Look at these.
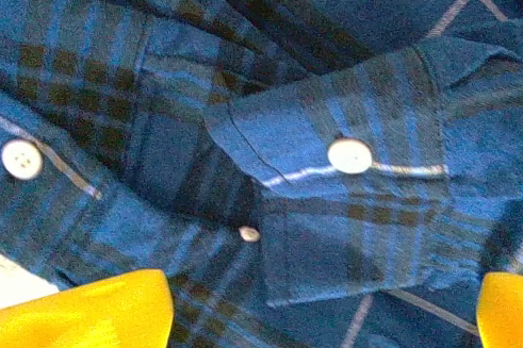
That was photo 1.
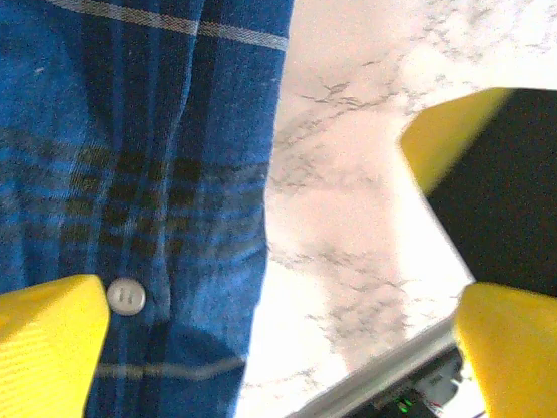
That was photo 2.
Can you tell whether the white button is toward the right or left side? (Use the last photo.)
left
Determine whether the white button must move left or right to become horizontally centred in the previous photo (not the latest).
left
